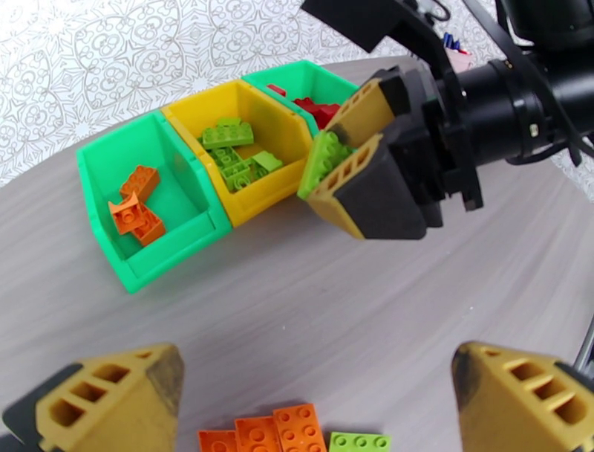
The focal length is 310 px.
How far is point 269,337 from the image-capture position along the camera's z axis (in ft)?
0.842

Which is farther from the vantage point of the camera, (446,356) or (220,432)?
(446,356)

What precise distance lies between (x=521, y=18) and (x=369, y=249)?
0.268 metres

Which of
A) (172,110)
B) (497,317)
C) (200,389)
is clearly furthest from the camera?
(172,110)

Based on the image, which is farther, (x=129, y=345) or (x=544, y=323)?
(x=544, y=323)

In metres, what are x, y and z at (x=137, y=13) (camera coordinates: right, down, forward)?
(-0.278, -0.323, 0.347)

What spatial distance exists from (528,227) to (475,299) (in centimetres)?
17.8

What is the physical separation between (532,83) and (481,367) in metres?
0.123

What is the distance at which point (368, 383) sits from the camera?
236 mm

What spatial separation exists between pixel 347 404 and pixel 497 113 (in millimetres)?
240

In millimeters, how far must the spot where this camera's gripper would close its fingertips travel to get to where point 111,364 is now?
66

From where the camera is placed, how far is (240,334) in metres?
0.256

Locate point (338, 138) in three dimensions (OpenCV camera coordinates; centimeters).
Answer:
(2.0, -5.6, 22.0)

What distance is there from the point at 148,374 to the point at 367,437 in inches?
7.74

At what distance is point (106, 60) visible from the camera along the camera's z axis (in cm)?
37.1

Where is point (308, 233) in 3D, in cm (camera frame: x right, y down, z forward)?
(-0.2, 1.8, 33.3)

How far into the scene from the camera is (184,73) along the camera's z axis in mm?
485

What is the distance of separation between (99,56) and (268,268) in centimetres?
43.9

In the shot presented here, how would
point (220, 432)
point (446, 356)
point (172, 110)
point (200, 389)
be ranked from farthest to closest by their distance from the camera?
point (172, 110), point (446, 356), point (200, 389), point (220, 432)

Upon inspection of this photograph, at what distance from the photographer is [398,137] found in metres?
0.131

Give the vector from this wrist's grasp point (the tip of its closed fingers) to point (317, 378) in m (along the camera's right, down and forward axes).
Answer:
(0.003, 0.089, 0.147)

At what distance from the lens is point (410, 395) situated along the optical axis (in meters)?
0.229

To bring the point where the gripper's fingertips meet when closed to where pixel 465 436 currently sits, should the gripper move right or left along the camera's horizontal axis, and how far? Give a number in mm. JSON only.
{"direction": "right", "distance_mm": 49}

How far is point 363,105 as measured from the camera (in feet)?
0.649

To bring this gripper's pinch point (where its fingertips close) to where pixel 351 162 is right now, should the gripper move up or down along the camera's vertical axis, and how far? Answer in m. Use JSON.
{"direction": "up", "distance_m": 0.076}

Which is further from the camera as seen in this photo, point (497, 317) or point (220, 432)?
point (497, 317)

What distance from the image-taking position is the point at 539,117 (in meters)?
0.119
